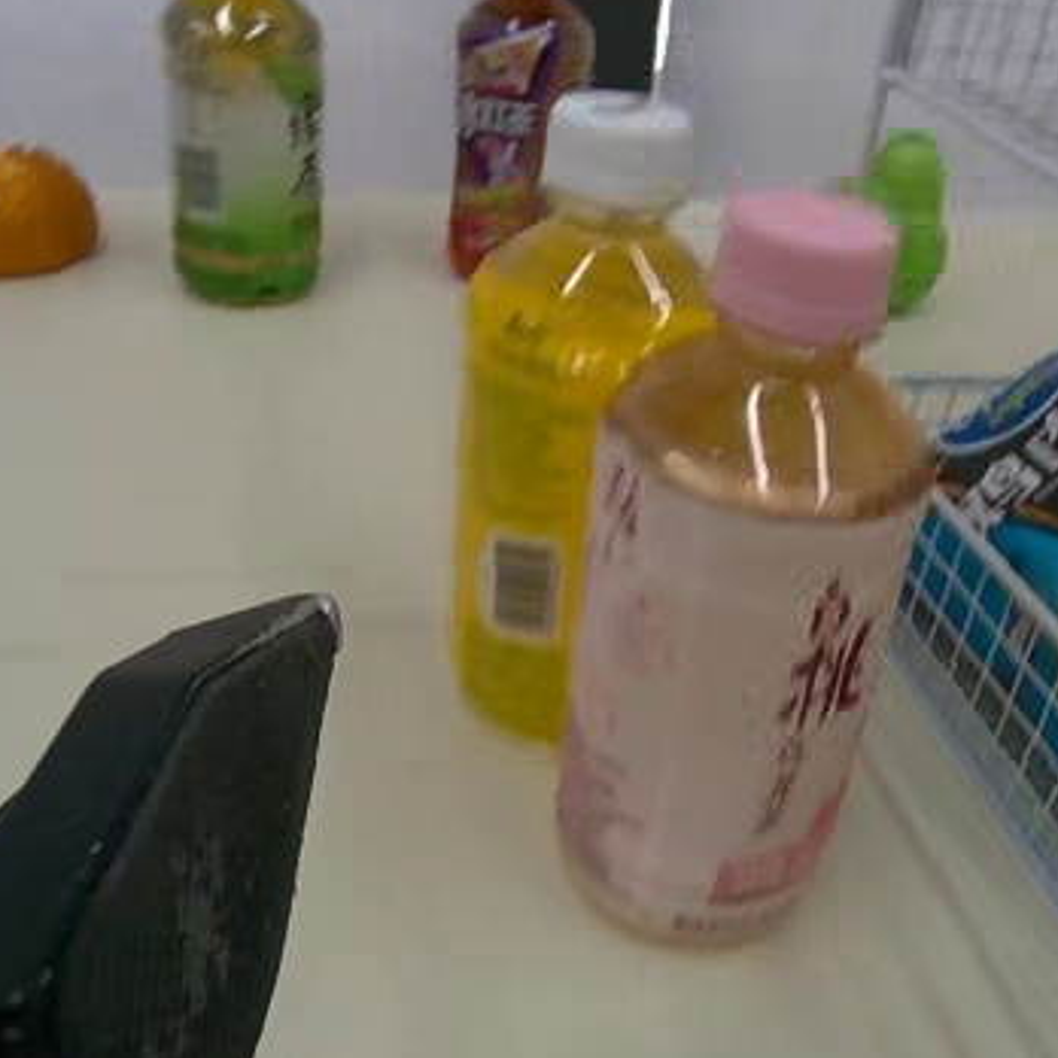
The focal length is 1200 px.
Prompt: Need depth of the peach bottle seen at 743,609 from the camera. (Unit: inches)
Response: Around 8 in

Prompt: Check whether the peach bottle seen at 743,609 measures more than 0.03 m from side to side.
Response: Yes

